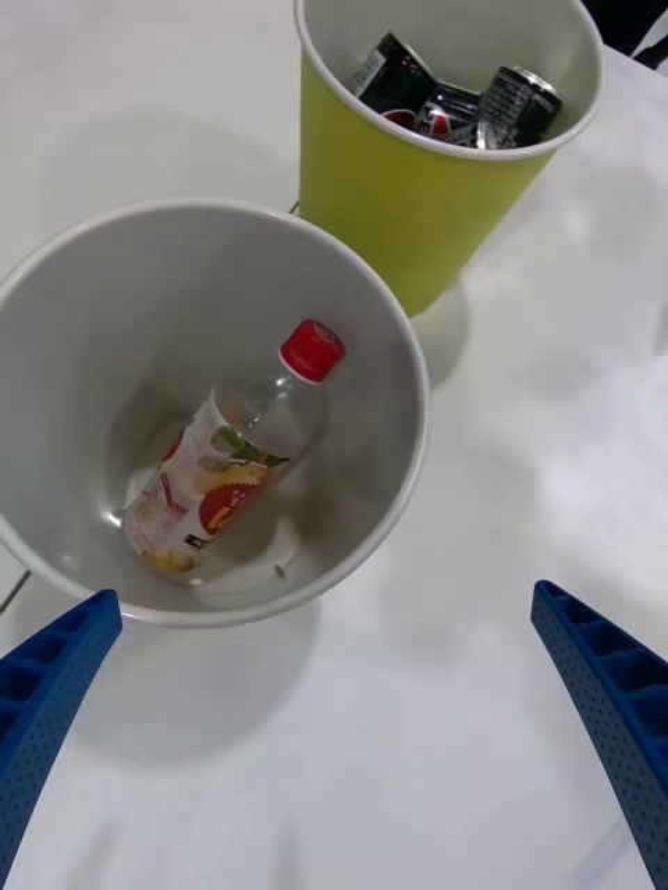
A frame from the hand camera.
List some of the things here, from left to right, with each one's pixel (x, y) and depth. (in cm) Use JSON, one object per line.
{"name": "clear plastic bottle", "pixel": [248, 427], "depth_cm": 31.8}
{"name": "black beverage can", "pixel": [393, 81], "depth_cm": 38.1}
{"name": "yellow-green bin", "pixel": [415, 207], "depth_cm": 36.4}
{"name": "black beverage can", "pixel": [450, 107], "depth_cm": 42.8}
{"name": "black beverage can", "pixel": [479, 134], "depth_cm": 35.6}
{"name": "black beverage can", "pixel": [519, 106], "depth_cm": 37.2}

